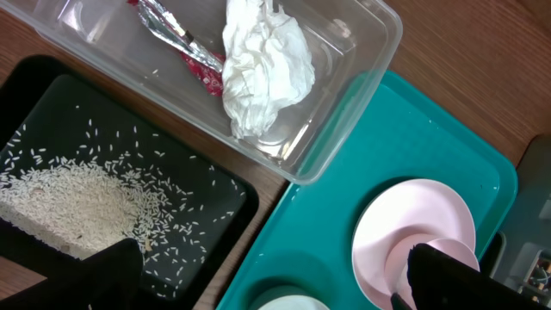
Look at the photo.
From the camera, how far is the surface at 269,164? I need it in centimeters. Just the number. 32.0
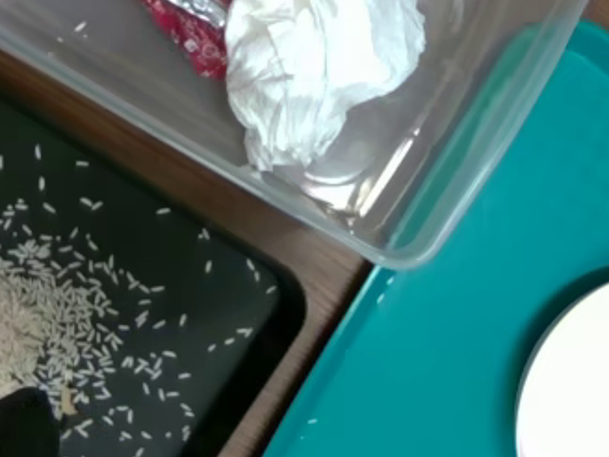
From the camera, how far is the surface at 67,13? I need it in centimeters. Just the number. 31.8
